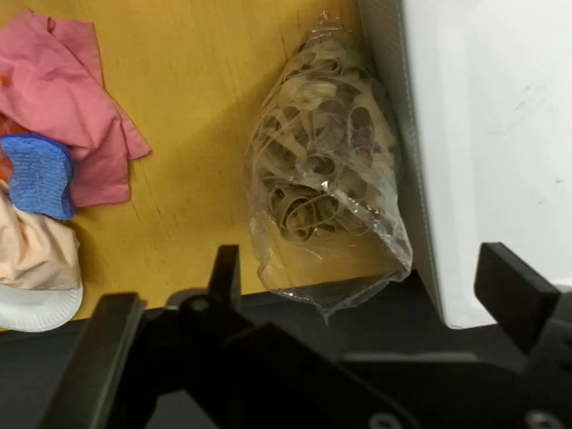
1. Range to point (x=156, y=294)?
~660 mm
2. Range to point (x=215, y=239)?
~604 mm
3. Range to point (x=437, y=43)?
~306 mm
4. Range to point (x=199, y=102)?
~503 mm
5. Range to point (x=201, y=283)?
~646 mm
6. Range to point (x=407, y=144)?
~376 mm
